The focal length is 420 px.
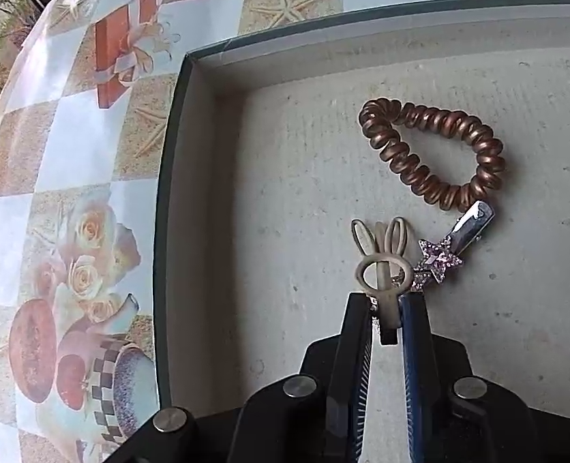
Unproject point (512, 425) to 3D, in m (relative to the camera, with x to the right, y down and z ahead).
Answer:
(0.038, 0.036, 0.062)

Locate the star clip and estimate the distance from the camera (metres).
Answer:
(450, 247), 0.140 metres

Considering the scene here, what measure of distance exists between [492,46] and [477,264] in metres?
0.10

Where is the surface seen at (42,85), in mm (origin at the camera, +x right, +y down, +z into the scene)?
(-179, -95, 251)

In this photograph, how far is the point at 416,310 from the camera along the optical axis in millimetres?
107

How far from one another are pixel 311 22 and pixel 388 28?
3.4 centimetres

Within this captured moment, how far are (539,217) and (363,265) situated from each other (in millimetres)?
71

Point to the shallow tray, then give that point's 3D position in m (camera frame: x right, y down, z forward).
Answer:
[453,52], at (0.076, -0.083, 0.171)

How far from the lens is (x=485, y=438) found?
6.2 cm

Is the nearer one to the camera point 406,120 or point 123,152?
point 406,120

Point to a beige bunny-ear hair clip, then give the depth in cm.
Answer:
[380, 254], 14.7 cm

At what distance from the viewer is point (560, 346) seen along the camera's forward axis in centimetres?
12.3

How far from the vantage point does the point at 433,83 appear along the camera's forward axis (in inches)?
6.75

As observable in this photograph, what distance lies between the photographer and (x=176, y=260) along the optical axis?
6.11 inches

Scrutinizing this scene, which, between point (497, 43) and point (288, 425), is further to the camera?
point (497, 43)

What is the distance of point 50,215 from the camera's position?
210 mm

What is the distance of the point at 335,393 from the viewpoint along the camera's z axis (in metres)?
0.08

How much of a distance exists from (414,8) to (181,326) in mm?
157

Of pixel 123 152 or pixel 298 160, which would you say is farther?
pixel 123 152

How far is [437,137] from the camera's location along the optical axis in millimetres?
162
